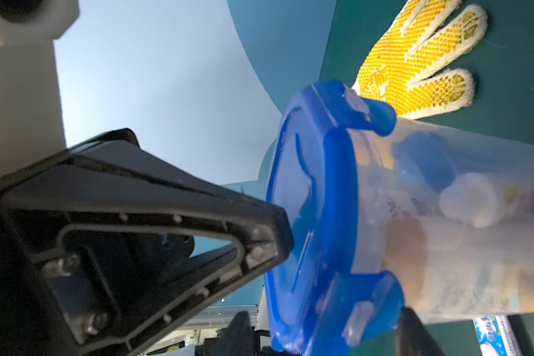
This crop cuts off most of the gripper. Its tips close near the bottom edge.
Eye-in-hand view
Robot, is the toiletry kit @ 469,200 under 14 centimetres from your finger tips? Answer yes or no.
Yes
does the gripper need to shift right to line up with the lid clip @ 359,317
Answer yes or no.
Yes
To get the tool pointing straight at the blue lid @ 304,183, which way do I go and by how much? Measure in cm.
Left by 0.5 centimetres, up by 2.7 centimetres
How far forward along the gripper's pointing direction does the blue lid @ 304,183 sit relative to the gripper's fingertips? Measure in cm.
Around 3.2 centimetres
